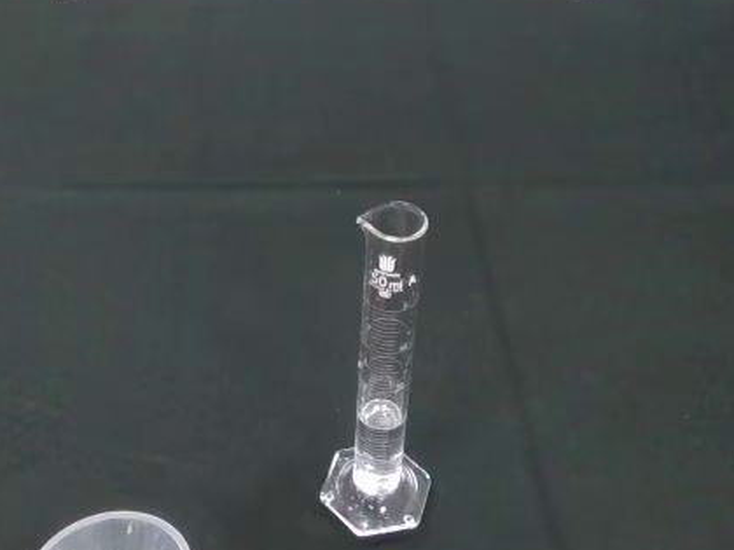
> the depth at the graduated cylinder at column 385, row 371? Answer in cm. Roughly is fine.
approximately 52 cm
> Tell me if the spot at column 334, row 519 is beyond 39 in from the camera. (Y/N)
N
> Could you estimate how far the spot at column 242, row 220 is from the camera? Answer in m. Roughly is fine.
approximately 0.77 m
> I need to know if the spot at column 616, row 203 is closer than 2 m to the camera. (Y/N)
Y
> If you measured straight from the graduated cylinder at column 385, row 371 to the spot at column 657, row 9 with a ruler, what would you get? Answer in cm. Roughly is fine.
approximately 64 cm
